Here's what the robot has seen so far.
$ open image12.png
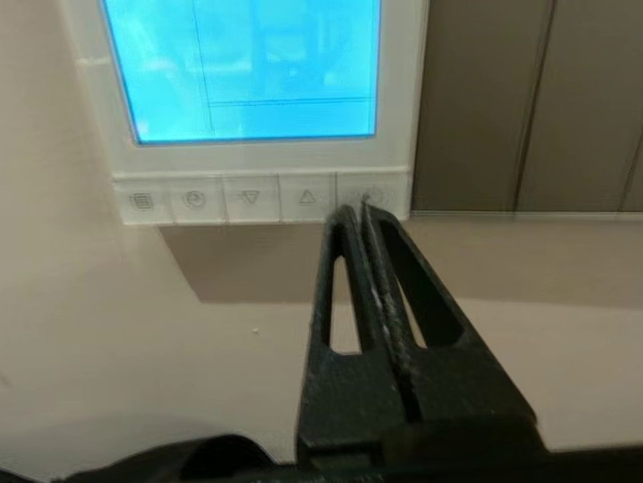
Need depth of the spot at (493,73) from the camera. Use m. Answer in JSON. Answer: {"answer_m": 0.103}
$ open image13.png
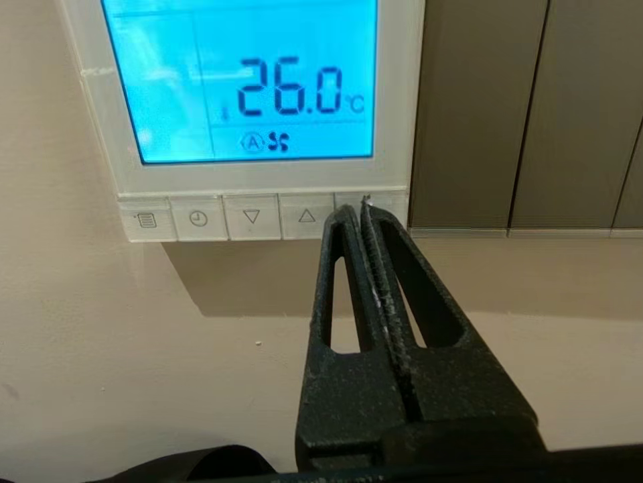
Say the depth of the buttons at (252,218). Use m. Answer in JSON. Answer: {"answer_m": 0.120}
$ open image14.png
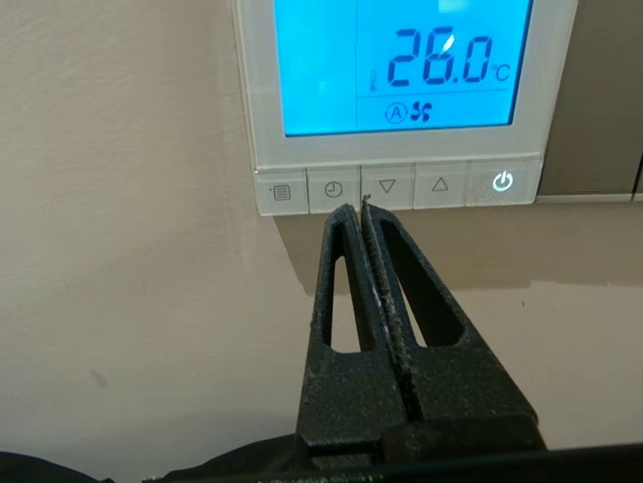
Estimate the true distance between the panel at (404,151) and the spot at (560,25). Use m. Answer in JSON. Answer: {"answer_m": 0.047}
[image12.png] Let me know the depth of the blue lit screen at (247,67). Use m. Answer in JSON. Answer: {"answer_m": 0.101}
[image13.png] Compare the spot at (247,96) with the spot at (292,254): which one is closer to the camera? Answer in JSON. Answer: {"answer": "spot at (247,96)"}
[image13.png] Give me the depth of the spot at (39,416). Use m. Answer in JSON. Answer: {"answer_m": 0.192}
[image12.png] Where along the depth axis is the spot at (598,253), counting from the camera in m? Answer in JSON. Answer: {"answer_m": 0.146}
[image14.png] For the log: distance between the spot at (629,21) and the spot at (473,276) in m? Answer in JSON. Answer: {"answer_m": 0.088}
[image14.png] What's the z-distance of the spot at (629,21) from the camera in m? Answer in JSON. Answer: {"answer_m": 0.109}
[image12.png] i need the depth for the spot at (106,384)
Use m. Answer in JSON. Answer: {"answer_m": 0.182}
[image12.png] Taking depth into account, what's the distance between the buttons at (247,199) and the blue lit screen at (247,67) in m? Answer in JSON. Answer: {"answer_m": 0.034}
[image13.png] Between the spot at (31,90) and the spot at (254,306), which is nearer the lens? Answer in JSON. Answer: {"answer": "spot at (31,90)"}
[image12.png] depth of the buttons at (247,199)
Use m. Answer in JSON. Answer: {"answer_m": 0.117}
